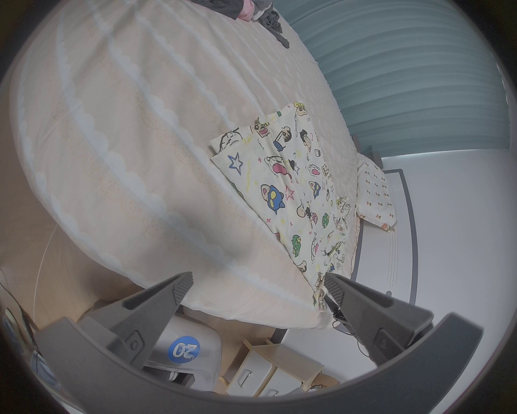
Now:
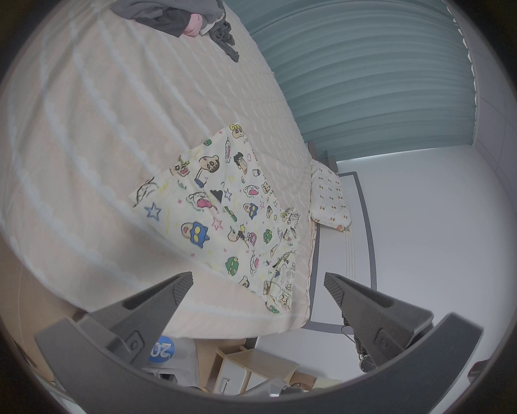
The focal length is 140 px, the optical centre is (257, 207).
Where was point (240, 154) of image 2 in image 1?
[304, 132]
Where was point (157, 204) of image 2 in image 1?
[240, 157]
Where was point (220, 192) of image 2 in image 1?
[292, 162]
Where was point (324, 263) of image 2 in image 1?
[365, 263]
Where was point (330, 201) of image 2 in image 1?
[376, 197]
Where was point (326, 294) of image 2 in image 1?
hidden
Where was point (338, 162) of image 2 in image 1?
[383, 159]
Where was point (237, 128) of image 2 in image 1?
[301, 106]
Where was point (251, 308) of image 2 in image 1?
[304, 295]
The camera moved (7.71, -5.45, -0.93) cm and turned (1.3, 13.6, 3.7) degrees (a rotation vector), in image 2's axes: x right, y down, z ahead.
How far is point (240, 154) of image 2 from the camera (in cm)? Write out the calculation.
Same point in image 1: (304, 132)
Lens distortion: too large to triangulate
Depth by eye ~ 36.9 cm
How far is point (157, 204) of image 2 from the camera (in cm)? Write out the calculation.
Same point in image 1: (240, 157)
Lens distortion: too large to triangulate
Depth by eye ~ 17.6 cm
